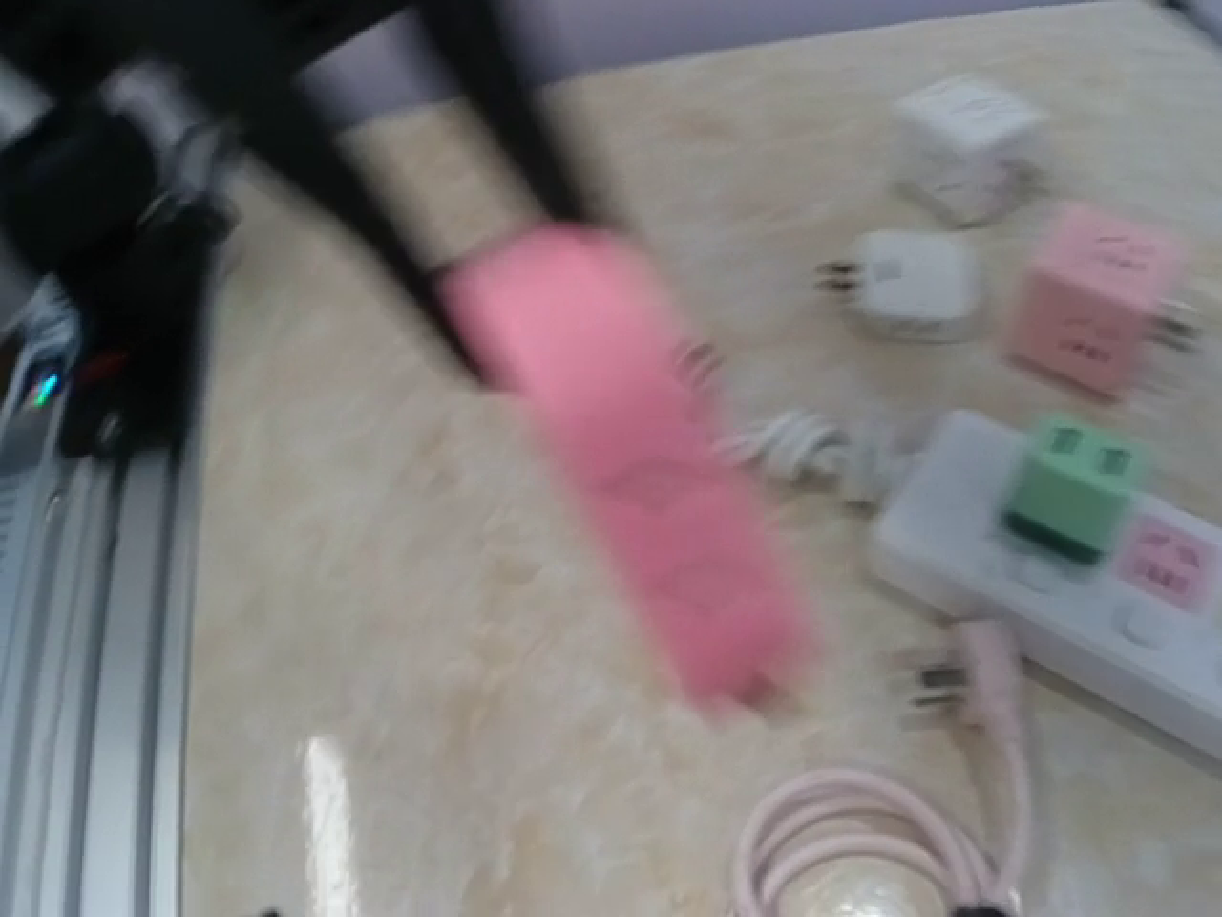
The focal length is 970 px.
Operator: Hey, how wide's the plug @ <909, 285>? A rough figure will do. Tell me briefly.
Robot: Measured across, the plug @ <909, 285> comes to 8 cm.
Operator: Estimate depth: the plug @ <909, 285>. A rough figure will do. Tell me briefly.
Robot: Seen from the camera, the plug @ <909, 285> lies at a depth of 46 cm.
